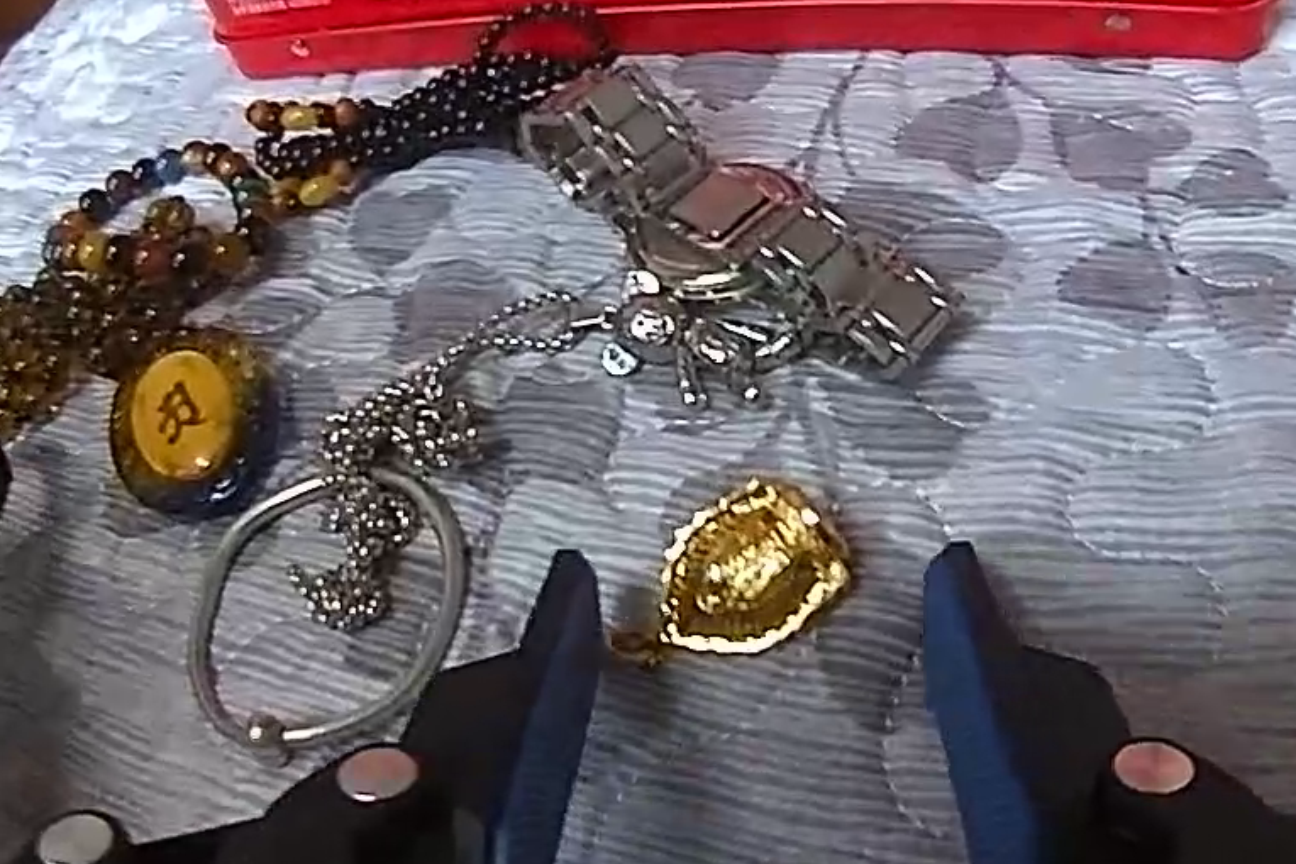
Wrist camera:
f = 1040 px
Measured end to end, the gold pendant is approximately 1.3 in.
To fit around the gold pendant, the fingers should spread 0.8 in.
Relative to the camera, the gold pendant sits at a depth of 5.0 in.
